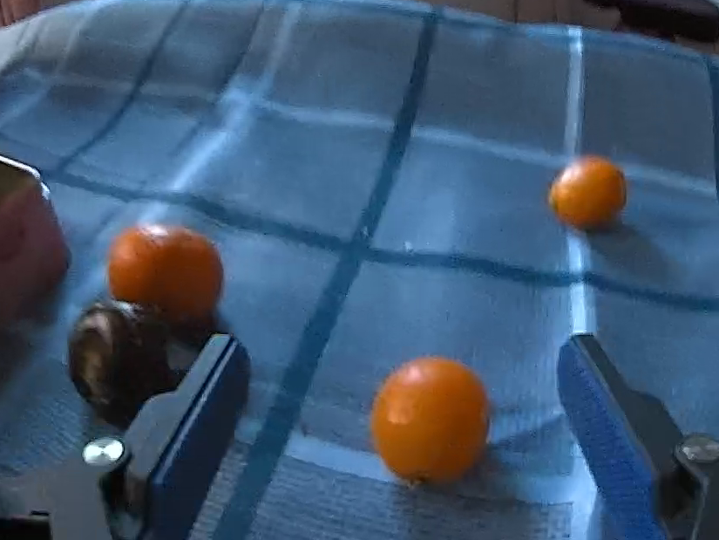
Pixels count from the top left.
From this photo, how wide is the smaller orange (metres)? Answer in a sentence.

The width of the smaller orange is 0.037 meters.

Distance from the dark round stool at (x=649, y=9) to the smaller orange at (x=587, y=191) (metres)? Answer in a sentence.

Going straight from the smaller orange to the dark round stool covers 1.814 meters.

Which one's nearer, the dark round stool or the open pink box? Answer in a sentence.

In the depth comparison of the dark round stool and the open pink box, the closer one is the open pink box.

